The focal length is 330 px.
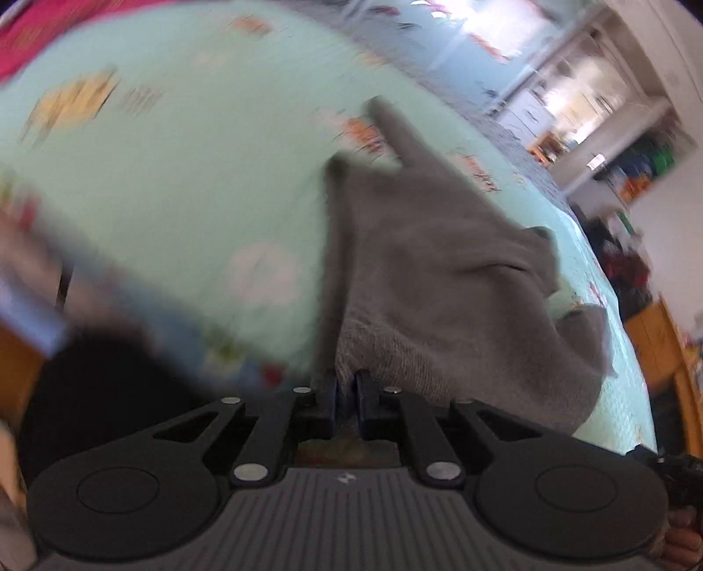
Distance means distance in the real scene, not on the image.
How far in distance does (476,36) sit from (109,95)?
2.49 m

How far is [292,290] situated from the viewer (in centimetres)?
20.3

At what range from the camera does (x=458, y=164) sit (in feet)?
1.88

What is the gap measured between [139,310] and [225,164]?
0.14 meters

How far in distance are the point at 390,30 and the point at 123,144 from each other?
2416 millimetres

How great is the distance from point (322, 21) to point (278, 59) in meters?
0.70

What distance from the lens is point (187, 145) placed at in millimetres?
213

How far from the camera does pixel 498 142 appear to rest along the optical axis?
1143 millimetres

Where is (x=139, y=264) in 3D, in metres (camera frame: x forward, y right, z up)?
(0.151, -0.111, 0.018)

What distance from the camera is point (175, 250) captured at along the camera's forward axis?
16.9 centimetres

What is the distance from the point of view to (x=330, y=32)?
704 millimetres

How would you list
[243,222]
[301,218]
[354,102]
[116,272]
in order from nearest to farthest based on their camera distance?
[116,272] → [243,222] → [301,218] → [354,102]

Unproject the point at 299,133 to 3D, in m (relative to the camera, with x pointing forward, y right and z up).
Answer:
(0.311, -0.048, 0.173)

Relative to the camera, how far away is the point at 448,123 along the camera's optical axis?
0.76 meters

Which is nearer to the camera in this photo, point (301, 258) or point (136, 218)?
point (136, 218)

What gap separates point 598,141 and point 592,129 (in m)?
0.18

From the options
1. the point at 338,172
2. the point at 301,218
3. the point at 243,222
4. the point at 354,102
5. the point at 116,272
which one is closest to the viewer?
the point at 116,272

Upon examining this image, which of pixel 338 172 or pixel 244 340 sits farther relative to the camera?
pixel 338 172

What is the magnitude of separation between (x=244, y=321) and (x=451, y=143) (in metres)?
0.66

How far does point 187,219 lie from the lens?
18.3 cm

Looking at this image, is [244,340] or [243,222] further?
[243,222]

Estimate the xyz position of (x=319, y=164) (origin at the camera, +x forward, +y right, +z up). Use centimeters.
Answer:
(29.9, -2.5, 12.9)

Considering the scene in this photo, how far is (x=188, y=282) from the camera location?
6.47 inches
